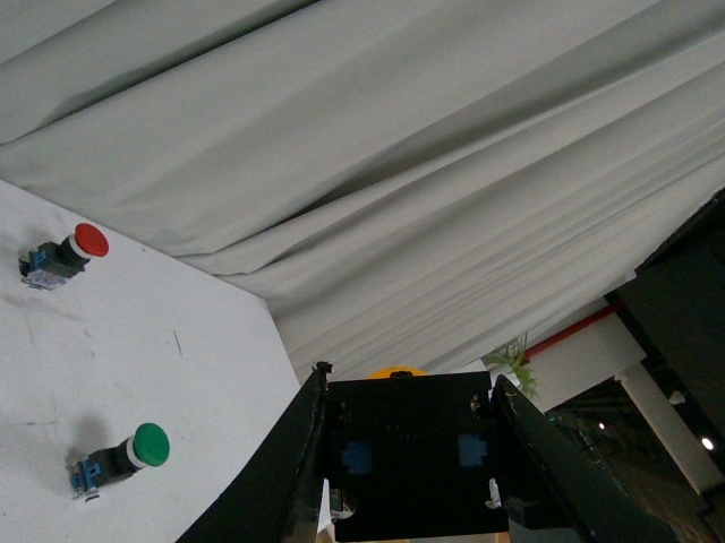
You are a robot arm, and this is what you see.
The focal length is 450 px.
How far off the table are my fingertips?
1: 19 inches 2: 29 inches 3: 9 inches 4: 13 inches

4

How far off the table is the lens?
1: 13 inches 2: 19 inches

1

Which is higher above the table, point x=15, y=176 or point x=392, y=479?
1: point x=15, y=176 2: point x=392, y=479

2

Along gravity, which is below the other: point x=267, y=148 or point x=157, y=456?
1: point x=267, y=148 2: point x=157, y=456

2

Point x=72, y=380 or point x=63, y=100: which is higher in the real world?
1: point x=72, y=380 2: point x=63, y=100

2

